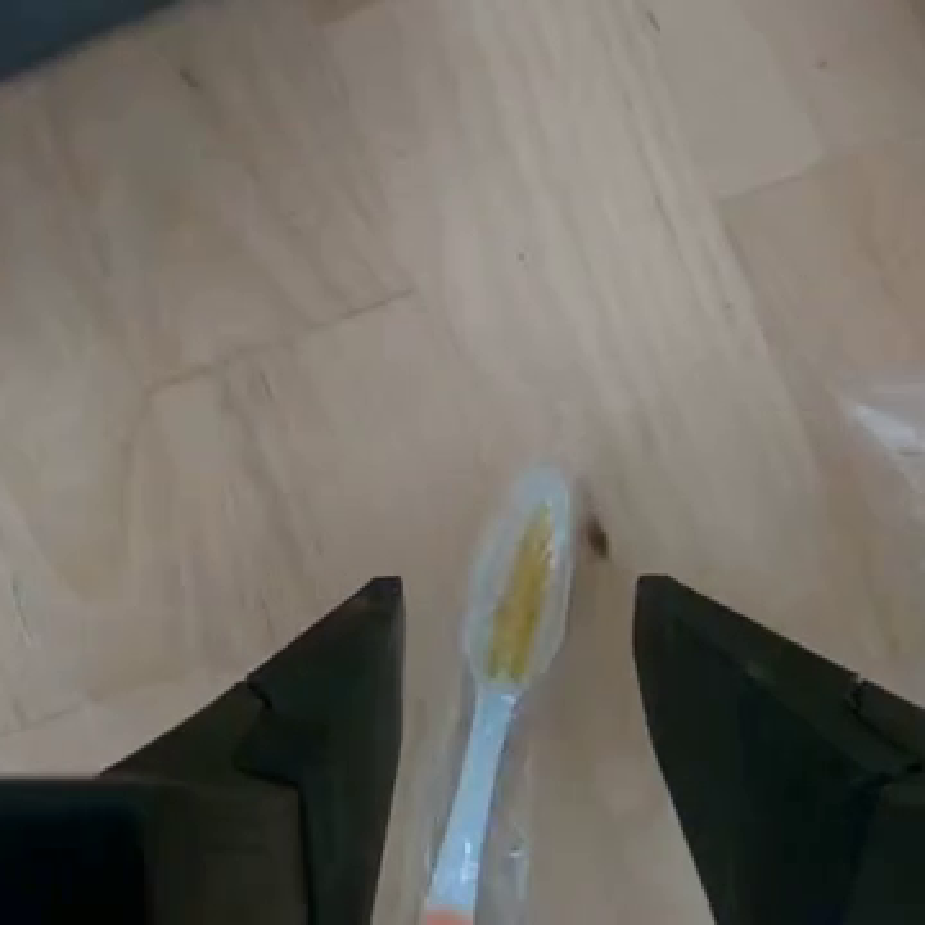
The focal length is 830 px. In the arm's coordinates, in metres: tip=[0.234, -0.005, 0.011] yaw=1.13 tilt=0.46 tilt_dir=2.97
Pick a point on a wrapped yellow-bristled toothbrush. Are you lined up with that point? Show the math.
Wrapped yellow-bristled toothbrush: at (484, 733)
Spot straight below the gripper: (519, 599)
Offset right in the image ≈ -0.005 m
Offset up in the image ≈ -0.019 m
Image right, in the arm's axes = (cos(yaw), sin(yaw)) = (cos(1.13), sin(1.13)) = (0.427, 0.904)
Image up, in the arm's axes = (-sin(yaw), cos(yaw)) = (-0.904, 0.427)
Move = offset right × image right + offset up × image up = -0.005 × (0.427, 0.904) + (-0.019) × (-0.904, 0.427) = (0.015, -0.013) m
Goal = tip + move = (0.234, -0.005) + (0.015, -0.013) = (0.249, -0.018) m
Length of the move = √(0.015² + (-0.013)²) = 0.01985 m
Lined up (within 0.02 m)? 0.01985 < 0.02, so yes
